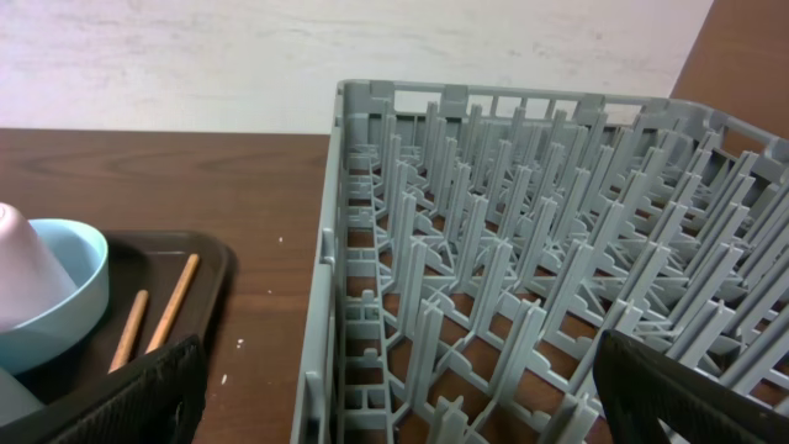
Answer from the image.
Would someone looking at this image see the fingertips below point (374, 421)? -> No.
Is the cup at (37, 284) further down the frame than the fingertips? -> No.
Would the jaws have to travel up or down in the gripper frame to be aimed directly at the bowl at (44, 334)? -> Down.
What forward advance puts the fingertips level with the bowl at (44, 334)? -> 4.5 inches.
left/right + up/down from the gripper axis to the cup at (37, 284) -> 8.2 inches to the left, 2.4 inches down.
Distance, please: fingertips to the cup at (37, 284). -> 9.8 inches.
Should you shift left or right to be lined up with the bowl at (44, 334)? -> Left.
